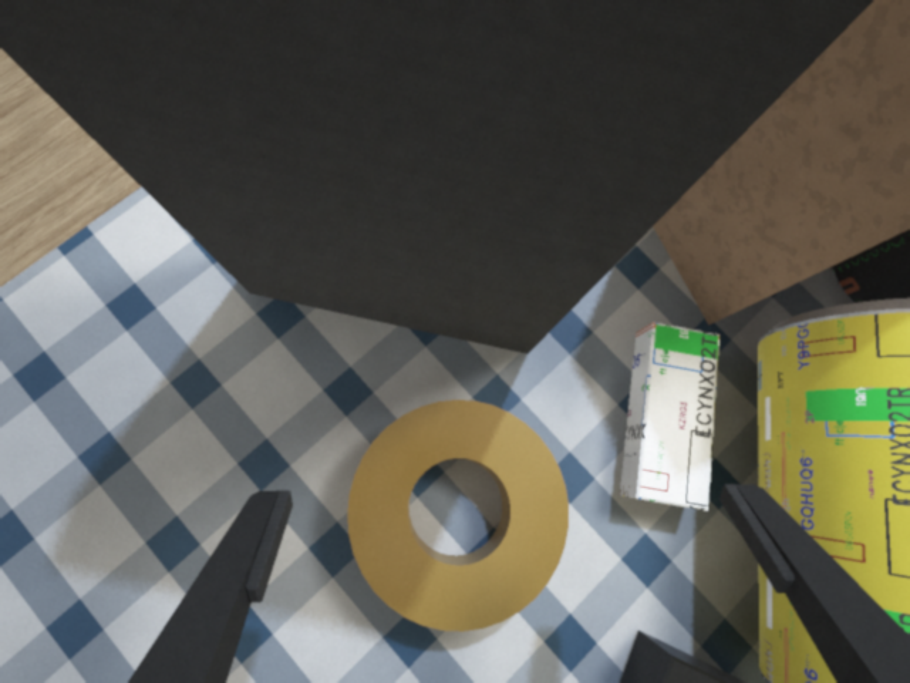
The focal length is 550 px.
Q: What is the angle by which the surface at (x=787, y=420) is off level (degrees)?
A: 85 deg.
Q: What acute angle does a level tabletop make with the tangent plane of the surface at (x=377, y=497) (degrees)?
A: 0 deg.
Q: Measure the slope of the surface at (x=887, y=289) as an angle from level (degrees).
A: 90 deg.
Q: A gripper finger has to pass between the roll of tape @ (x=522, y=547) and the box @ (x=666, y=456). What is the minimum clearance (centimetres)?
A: 2 centimetres.
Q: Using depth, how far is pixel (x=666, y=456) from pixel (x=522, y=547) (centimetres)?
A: 6 centimetres.
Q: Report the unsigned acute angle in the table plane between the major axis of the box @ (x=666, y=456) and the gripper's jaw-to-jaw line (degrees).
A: 79 deg.
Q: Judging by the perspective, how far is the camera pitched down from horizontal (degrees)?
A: 77 deg.
